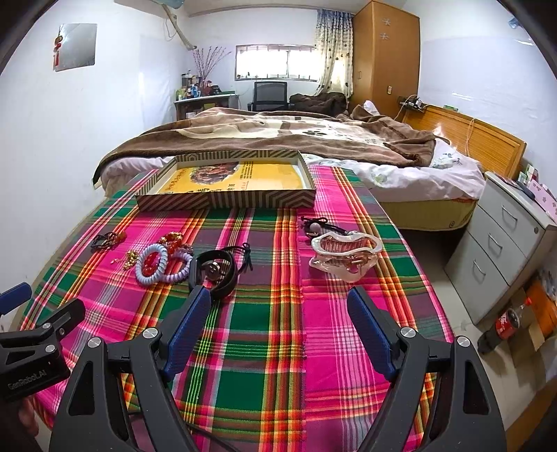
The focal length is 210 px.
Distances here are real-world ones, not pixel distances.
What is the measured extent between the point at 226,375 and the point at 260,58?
3.179 meters

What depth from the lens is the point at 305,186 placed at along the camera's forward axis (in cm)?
42.1

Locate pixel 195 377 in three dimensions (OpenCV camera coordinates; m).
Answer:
(-0.069, 0.122, 0.141)

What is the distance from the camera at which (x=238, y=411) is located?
0.121 metres

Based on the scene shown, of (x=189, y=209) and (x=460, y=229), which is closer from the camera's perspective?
(x=189, y=209)

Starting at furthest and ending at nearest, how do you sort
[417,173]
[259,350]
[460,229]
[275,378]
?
[460,229] > [417,173] > [259,350] > [275,378]

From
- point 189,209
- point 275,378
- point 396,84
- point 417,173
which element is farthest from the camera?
point 396,84

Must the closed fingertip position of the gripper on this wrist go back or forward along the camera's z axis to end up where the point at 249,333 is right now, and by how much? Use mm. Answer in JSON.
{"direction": "forward", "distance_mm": 52}

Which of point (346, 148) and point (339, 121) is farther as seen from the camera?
point (339, 121)

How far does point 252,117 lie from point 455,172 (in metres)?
1.389

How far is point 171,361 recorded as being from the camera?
6.2cm

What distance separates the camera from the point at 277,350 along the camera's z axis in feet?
0.552

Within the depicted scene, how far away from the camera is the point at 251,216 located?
33.6cm

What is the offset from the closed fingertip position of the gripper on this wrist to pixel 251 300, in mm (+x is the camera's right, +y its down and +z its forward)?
(-27, 32, 83)

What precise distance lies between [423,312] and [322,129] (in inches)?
51.20

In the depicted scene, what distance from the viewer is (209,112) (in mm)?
1605

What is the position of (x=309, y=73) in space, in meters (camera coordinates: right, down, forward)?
(0.432, -2.134, 2.252)

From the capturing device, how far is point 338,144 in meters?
0.959

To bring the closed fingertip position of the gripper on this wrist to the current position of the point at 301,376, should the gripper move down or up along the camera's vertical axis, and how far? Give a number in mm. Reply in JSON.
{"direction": "down", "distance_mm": 82}

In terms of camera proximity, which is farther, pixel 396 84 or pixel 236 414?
pixel 396 84

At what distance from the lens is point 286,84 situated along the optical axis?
227.2 centimetres

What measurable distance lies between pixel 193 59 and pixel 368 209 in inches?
123.43

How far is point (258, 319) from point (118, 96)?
203.1 centimetres

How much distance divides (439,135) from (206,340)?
6.439ft

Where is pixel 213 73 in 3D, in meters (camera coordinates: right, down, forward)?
(-0.855, -2.155, 2.192)

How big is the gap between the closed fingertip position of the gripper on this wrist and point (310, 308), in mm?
91

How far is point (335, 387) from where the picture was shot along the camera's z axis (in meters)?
0.138
